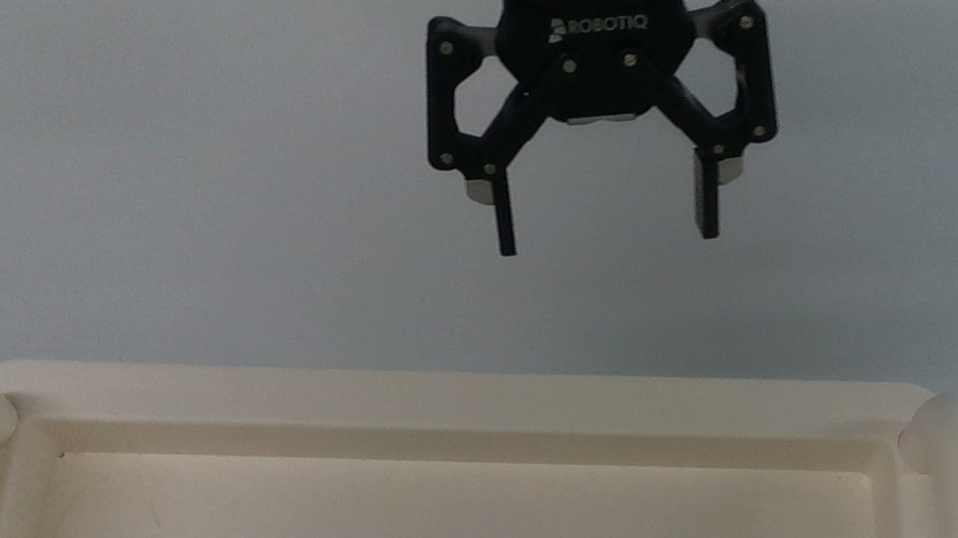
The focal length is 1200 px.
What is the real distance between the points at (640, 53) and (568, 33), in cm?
3.1
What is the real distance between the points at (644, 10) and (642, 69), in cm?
2.4
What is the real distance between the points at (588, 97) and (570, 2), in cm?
5.2
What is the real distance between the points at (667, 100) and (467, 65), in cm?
8.4
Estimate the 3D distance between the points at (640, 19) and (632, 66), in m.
0.019
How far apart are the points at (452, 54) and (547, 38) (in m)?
0.039
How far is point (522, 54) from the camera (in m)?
0.496
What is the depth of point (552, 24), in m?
0.491
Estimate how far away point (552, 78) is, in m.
0.494
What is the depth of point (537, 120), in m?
0.505
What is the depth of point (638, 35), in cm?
49.6
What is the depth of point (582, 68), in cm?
50.0
